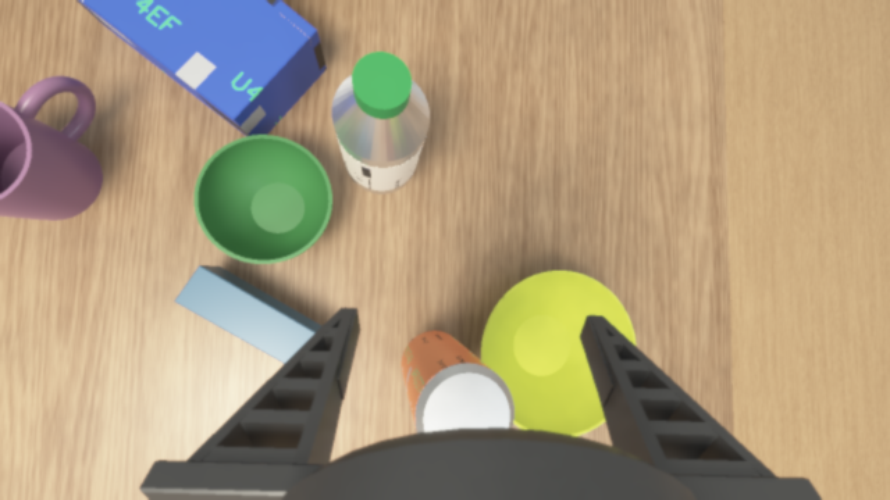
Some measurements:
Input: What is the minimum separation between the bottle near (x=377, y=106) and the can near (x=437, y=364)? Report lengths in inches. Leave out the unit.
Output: 5
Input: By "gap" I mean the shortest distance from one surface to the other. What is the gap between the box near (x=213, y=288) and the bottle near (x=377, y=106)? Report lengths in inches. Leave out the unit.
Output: 4
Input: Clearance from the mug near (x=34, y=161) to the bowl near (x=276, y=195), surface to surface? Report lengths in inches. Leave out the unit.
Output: 3
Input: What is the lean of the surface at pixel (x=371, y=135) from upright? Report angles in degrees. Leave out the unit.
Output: 31
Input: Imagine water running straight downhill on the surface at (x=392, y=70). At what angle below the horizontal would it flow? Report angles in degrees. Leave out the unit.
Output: 0
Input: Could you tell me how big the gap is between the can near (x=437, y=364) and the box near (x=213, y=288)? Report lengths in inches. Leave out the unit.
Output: 2
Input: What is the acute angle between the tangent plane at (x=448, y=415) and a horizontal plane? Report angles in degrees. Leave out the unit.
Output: 0
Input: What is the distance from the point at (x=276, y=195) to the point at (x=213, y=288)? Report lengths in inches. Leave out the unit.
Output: 3
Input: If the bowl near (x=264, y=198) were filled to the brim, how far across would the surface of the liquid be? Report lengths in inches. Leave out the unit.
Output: 3
